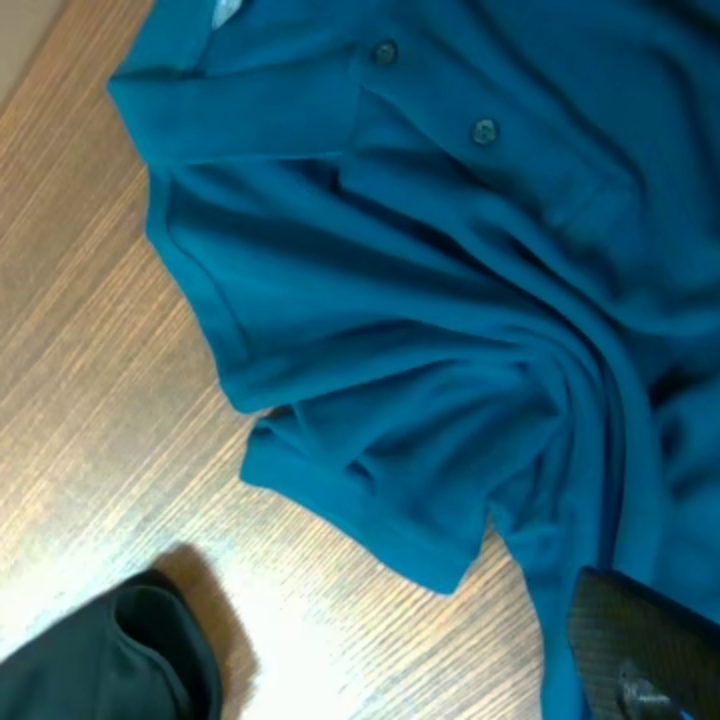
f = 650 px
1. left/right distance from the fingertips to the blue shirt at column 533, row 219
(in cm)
Right by 11.1 cm.
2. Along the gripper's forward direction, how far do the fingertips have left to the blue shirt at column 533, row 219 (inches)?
8.2 in.
